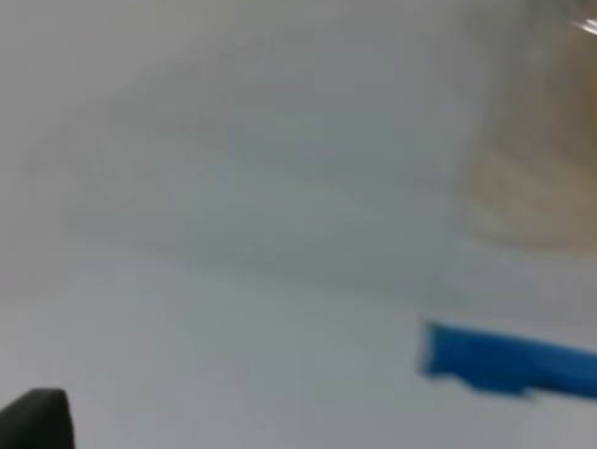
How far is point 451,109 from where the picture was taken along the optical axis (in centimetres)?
24.1

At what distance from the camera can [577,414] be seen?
0.246 m

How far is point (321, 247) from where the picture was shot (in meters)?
0.237

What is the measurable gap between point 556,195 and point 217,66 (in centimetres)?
11.7

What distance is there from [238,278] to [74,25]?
3.42 inches

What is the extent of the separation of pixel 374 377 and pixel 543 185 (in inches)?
3.29

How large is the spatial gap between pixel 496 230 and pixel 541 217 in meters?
0.016

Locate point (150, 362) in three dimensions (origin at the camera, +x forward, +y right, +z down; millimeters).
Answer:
(225, -44, 41)

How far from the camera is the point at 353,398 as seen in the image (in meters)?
0.233

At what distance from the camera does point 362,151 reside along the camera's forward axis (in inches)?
9.28

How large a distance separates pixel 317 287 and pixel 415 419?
53mm

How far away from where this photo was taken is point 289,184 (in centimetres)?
23.4

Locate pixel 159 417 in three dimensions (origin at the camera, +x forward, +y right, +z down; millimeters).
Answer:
(223, -41, 57)

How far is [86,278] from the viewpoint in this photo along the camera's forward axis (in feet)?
0.737

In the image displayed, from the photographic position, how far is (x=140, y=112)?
0.229 m

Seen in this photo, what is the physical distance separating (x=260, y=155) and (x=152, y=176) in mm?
33

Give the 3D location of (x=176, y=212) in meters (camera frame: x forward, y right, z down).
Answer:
(0.233, -0.038, -0.004)

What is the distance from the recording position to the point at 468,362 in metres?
0.244
